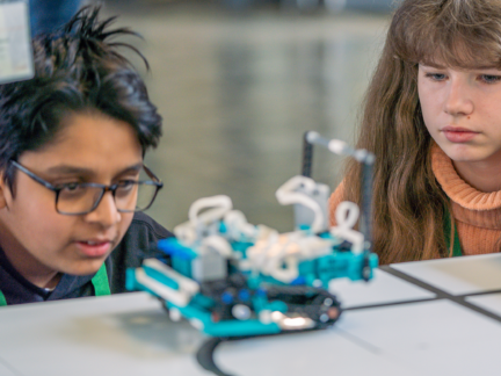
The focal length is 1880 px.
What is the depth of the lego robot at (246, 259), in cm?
154.7
